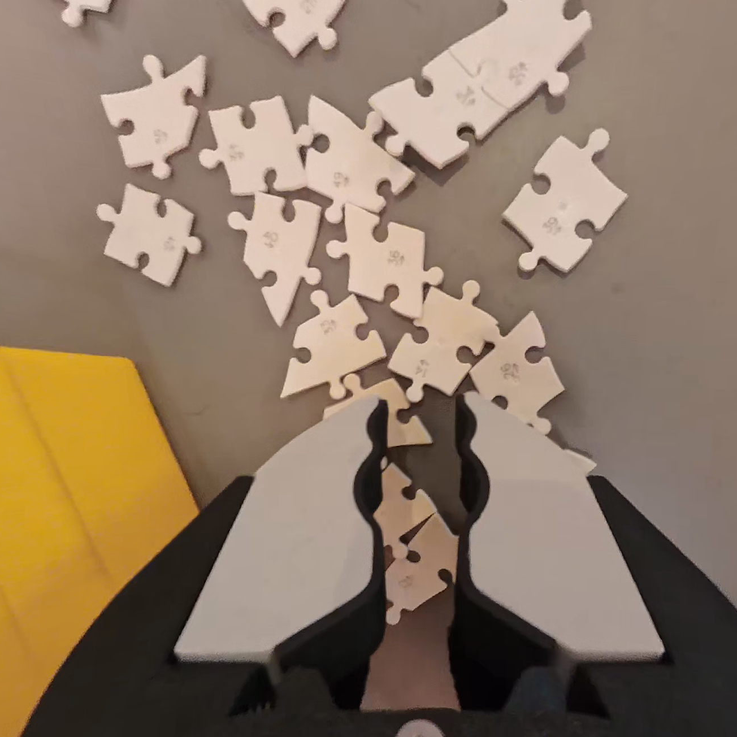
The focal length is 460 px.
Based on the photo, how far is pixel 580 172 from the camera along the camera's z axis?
0.445 feet

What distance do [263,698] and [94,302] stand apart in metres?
0.173

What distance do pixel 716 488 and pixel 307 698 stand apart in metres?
0.140

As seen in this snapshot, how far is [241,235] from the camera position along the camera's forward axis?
0.566ft

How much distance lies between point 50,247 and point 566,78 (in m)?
0.187

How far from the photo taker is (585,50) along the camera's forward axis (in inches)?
5.42

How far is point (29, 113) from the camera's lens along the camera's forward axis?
0.196 metres

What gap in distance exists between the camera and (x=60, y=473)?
0.135m

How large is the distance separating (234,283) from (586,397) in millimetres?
127

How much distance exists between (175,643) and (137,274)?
0.500ft

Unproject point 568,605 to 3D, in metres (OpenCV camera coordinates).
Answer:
(0.030, 0.036, 0.060)

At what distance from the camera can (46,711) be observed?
5.6cm

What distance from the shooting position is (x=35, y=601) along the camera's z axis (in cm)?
11.2

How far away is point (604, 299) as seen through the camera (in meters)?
0.137

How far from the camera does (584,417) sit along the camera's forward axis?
0.139 metres

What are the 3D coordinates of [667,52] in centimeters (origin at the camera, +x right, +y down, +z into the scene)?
(8.5, -8.6, 13.1)

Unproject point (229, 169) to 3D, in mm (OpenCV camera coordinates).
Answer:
(-43, -63, 170)
